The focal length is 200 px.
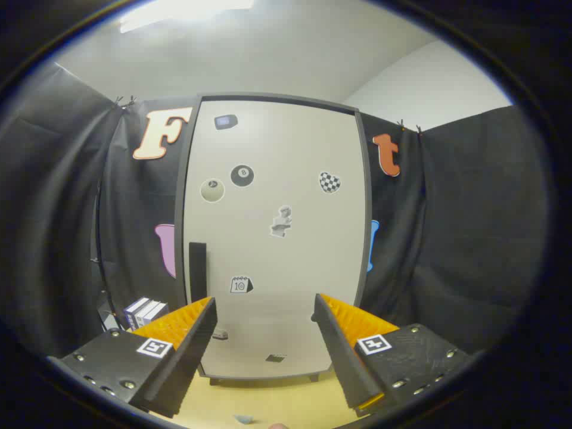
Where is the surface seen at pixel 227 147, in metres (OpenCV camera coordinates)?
(-0.106, -0.145, 0.334)

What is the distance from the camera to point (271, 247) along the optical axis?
1.118 feet

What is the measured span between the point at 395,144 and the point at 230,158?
1052 millimetres

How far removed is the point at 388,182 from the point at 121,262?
4.642 ft

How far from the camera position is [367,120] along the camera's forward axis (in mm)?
933

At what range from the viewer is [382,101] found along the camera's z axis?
4.767ft

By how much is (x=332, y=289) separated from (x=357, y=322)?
0.946 feet

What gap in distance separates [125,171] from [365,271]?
40.19 inches

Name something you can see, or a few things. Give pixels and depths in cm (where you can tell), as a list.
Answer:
- cabinet door [298,263]: 35.0 cm
- counter [275,402]
- dark vertical handle [197,271]: 29.2 cm

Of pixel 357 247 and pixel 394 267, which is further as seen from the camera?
pixel 394 267

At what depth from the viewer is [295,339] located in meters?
0.354

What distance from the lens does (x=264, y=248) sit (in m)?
0.338

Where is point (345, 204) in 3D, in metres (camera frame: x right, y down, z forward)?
(0.118, -0.024, 0.371)

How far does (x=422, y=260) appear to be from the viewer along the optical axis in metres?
0.945

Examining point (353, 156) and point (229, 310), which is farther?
point (353, 156)

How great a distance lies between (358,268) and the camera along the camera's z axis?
0.373 meters

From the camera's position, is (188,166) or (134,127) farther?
(134,127)

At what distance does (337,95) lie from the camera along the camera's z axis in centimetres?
225.0
